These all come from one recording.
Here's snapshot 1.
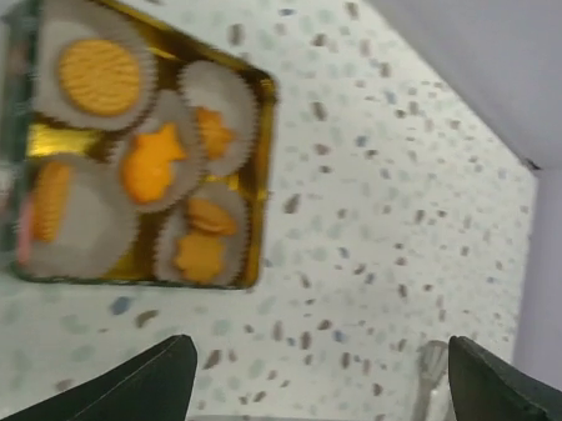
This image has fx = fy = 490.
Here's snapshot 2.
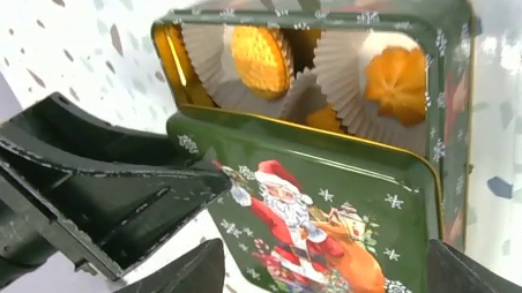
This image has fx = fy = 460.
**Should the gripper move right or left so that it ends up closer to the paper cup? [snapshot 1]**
left

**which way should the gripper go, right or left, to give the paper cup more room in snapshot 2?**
left

